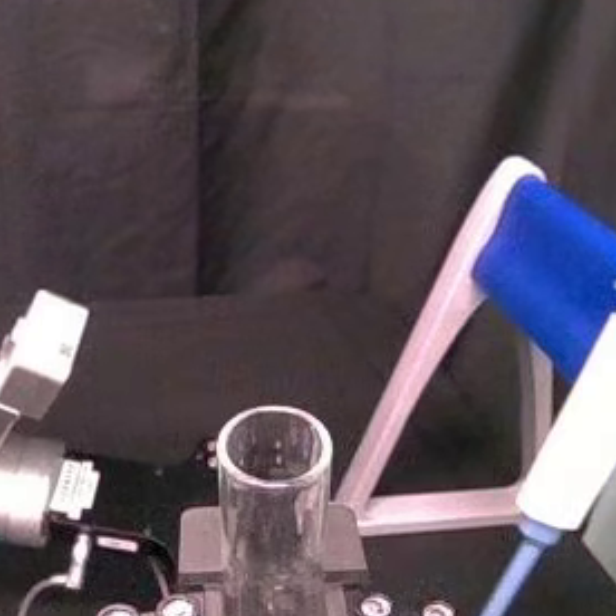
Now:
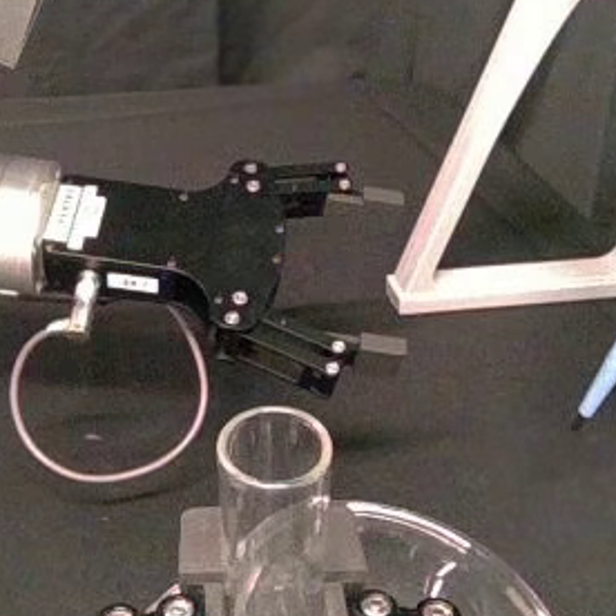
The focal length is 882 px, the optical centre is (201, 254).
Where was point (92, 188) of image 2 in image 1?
[88, 463]
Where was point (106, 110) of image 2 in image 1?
[98, 317]
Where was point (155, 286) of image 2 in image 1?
[134, 547]
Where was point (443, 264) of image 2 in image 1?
[376, 493]
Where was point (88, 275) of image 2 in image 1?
[82, 538]
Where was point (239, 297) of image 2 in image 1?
hidden
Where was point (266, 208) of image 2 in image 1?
hidden
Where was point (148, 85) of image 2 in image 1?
[136, 292]
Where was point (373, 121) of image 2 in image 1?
[330, 336]
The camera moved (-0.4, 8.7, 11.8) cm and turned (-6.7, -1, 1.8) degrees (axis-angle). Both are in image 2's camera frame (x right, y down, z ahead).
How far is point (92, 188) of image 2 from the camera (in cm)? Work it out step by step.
In image 1: (88, 463)
Lens distortion: small
Corrected for the turn = (88, 463) rotated by (6.7, 1, -1.8) degrees = (111, 359)
Parallax in y = 359 − 188 = 171 px
Pixels from centre = 359 − 254 = 105 px
Depth = (focal length × move down − pixels from centre × move ahead) / parallax = (882 × 8.7 − 105 × 11.8) / 171 = (7673.4 − 1239) / 171 = 6434.4 / 171 = 37.6 cm
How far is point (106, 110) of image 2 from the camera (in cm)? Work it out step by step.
In image 1: (98, 317)
Lens distortion: small
Corrected for the turn = (98, 317) rotated by (6.7, 1, -1.8) degrees = (114, 217)
Parallax in y = 217 − 110 = 107 px
Pixels from centre = 217 − 254 = -37 px
Depth = (focal length × move down − pixels from centre × move ahead) / parallax = (882 × 8.7 − (-37) × 11.8) / 107 = (7673.4 − (-436.6)) / 107 = 8110 / 107 = 75.8 cm
